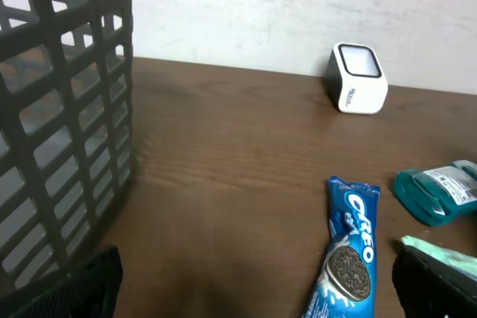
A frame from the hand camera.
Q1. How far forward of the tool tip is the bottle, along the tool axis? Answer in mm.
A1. Something like 212 millimetres.

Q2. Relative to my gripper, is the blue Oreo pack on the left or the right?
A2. For the blue Oreo pack, it's right.

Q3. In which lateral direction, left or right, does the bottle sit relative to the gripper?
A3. Going by the photo, right.

